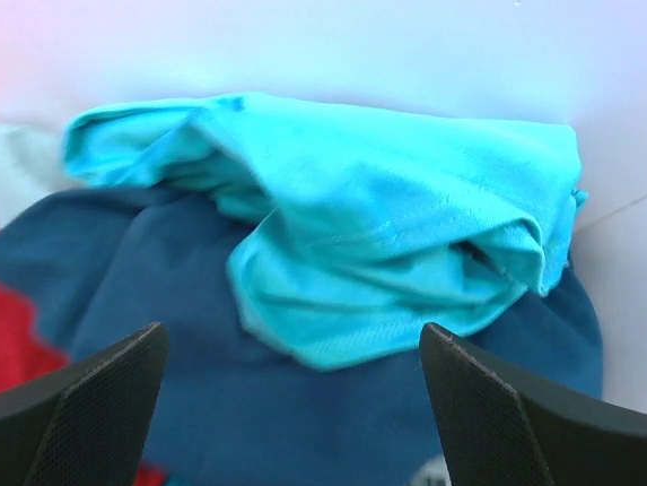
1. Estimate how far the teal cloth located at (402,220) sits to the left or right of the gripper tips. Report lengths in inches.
Right 1.8 inches.
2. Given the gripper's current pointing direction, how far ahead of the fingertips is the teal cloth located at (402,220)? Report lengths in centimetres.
5.3 centimetres.
